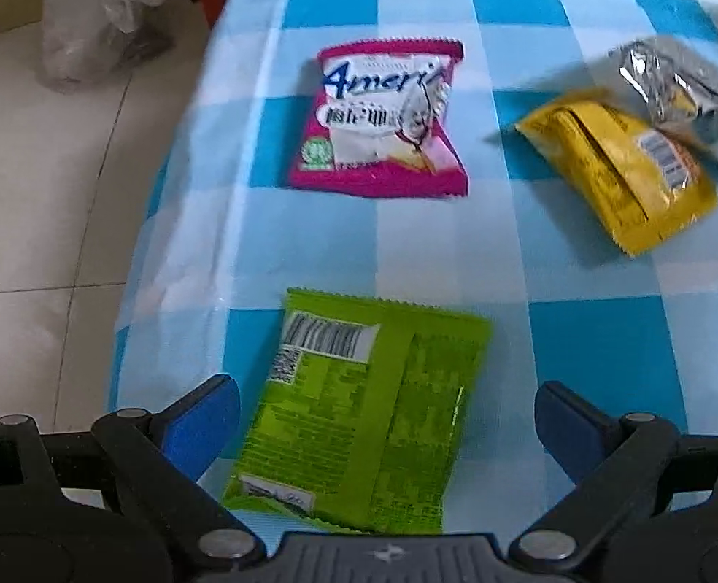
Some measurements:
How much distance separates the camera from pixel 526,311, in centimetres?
18.8 centimetres.

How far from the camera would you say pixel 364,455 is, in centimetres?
15.6 centimetres.

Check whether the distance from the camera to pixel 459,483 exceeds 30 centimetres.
Nope.

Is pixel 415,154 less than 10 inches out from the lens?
Yep.

